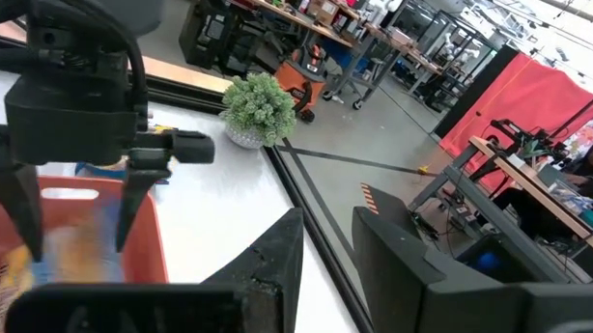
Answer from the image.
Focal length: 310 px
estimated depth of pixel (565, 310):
0.1 ft
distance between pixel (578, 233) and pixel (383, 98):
11.9 ft
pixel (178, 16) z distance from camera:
10.7 ft
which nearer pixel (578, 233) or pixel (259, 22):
Pixel (578, 233)
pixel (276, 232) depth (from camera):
0.3 ft
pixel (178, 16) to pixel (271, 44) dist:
3.4 ft
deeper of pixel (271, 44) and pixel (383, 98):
Pixel (383, 98)
